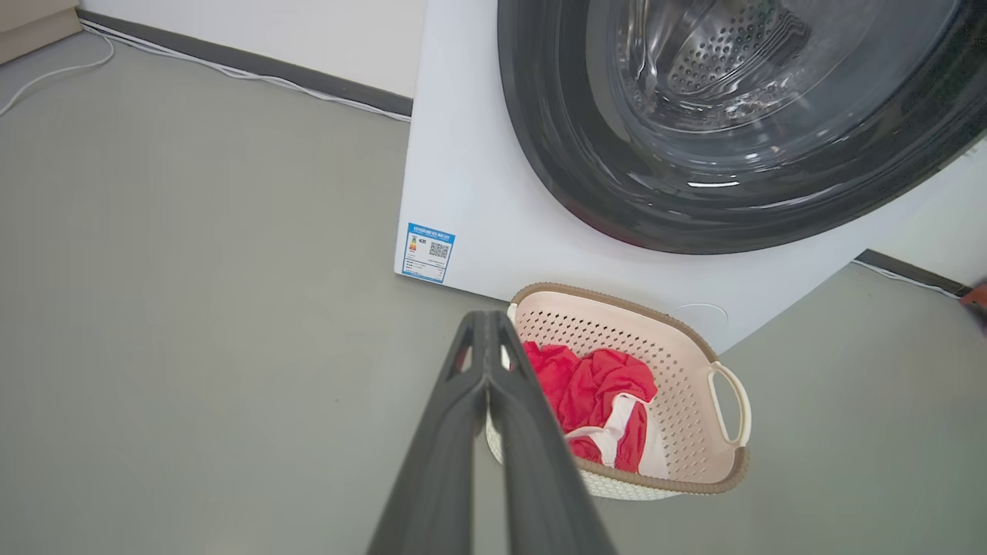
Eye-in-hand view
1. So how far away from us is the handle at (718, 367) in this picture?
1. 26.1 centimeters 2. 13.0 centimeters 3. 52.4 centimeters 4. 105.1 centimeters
3
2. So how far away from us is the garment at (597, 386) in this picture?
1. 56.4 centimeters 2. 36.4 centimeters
1
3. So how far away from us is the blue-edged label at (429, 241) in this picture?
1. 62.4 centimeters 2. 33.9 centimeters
1
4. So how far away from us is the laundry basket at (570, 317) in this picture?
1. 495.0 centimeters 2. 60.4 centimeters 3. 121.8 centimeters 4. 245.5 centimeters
2
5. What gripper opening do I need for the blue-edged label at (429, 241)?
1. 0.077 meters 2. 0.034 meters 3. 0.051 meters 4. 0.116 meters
1
